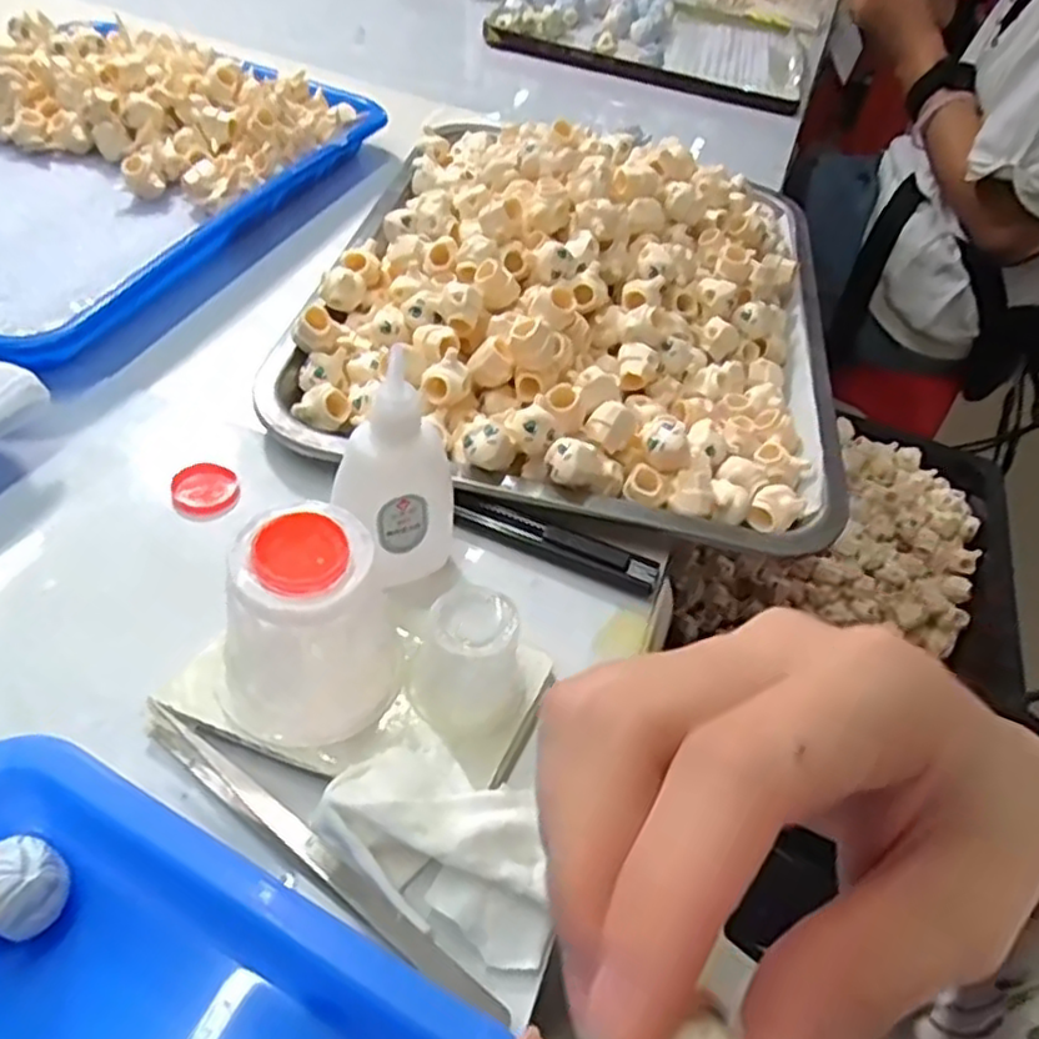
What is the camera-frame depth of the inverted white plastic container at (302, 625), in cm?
23.5
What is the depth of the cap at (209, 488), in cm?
31.5
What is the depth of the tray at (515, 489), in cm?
41.2
